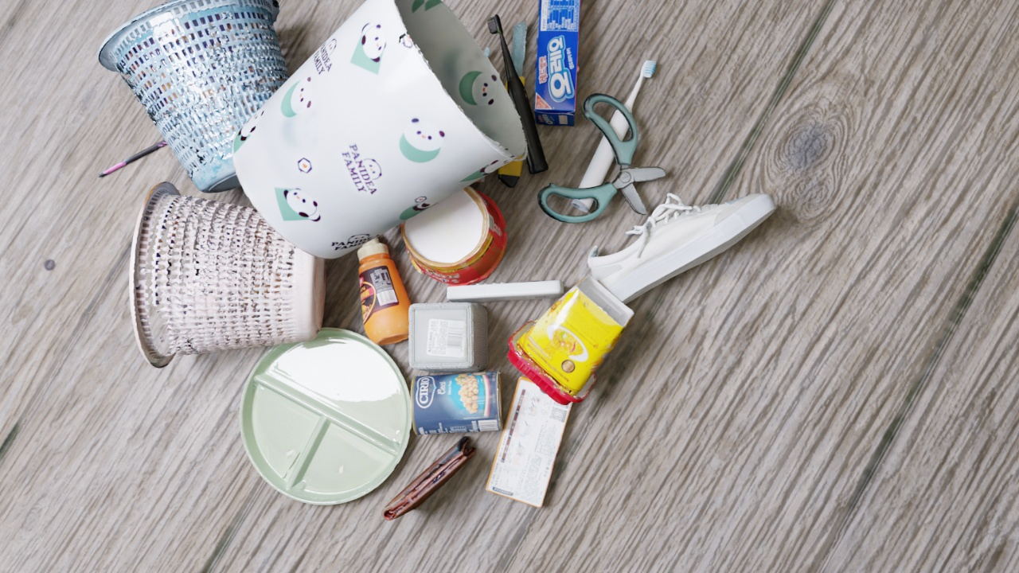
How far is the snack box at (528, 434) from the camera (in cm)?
93.9
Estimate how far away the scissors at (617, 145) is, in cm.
94.2
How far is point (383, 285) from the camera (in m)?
0.922
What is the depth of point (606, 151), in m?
0.956
